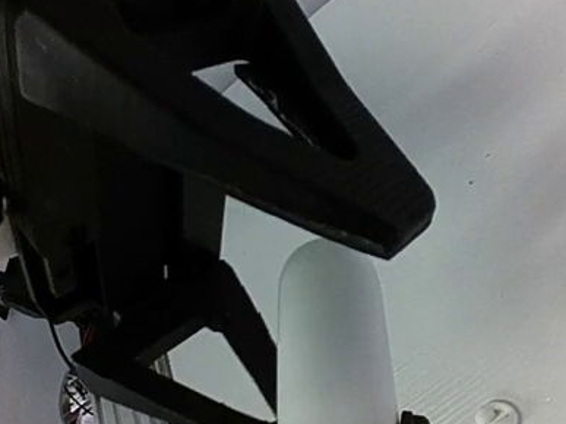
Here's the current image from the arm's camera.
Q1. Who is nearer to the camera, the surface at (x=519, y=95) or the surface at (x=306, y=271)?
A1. The surface at (x=306, y=271)

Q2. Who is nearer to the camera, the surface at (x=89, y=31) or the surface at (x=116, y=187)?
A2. The surface at (x=89, y=31)

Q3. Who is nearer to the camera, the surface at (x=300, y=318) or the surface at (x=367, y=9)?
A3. The surface at (x=300, y=318)

